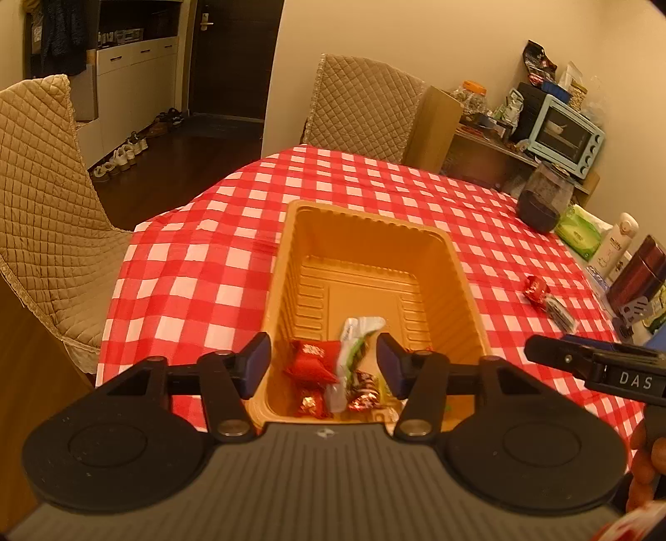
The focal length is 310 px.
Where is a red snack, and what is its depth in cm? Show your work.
Location: (315, 359)
Opposite edges: (293, 360), (336, 363)
Span in the image = √((336 − 293)² + (363 − 360)²) = 43 px
Real span ≈ 3.7 cm
Depth = focal length × real span ÷ span in the image = 310 × 3.7 ÷ 43 = 26.7 cm
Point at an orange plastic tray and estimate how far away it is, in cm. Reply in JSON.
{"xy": [343, 264], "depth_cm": 40.4}
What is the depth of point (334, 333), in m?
0.323
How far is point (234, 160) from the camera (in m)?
2.175
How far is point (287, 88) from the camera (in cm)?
128.3
